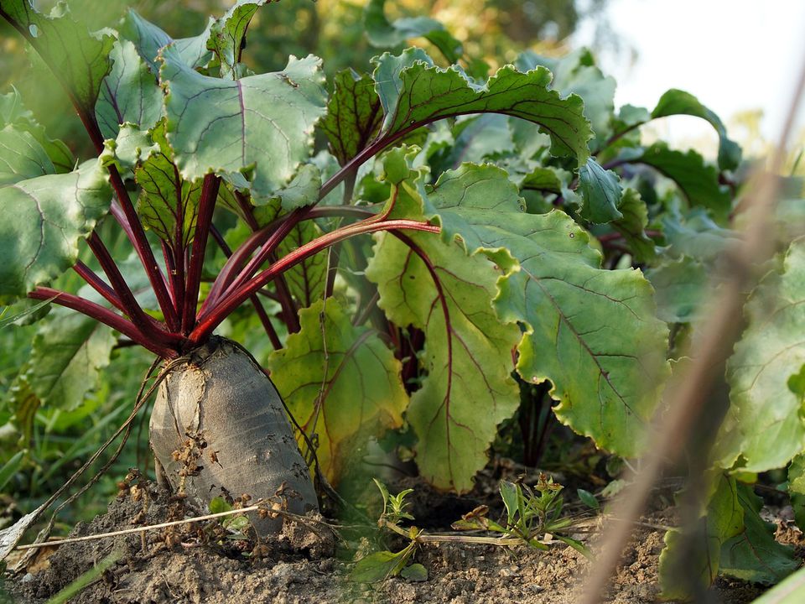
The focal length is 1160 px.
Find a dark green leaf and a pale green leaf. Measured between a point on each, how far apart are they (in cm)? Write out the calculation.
Dark green leaf: at (242, 122), depth ≈ 50.2 cm
Pale green leaf: at (563, 308), depth ≈ 53.8 cm
Difference across the image ≈ 16.5 cm
Depth difference = 53.8 − 50.2 = 3.6 cm
Distance = √(difference across the image² + depth difference²) = √(16.5² + 3.6²) = 16.9 cm
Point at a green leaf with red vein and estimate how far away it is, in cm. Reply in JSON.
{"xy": [449, 346], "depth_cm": 63.1}
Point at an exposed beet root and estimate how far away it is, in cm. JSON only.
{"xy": [227, 433], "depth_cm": 57.9}
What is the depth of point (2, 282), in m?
0.489
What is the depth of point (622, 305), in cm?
53.9
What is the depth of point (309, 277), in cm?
68.6
